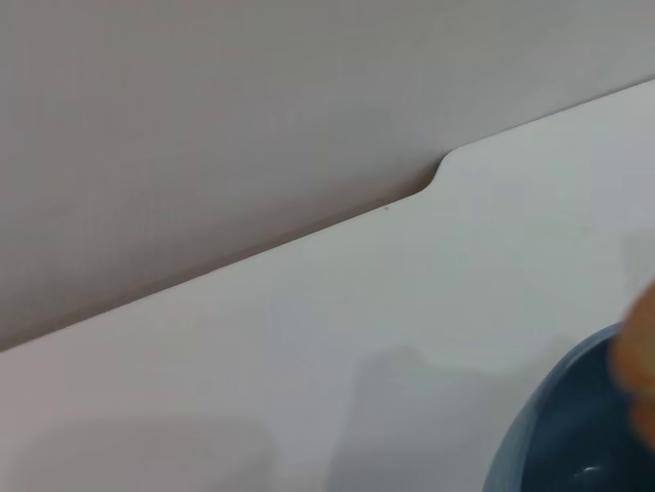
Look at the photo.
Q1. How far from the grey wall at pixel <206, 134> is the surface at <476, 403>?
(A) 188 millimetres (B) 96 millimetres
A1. A

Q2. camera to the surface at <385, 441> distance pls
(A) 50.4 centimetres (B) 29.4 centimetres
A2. B

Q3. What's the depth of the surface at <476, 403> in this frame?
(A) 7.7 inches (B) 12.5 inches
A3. B

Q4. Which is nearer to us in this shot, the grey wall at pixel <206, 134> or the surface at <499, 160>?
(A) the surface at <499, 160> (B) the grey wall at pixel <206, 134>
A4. B

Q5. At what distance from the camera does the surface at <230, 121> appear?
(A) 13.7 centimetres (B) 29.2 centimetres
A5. B

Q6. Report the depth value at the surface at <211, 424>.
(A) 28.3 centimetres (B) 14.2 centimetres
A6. A

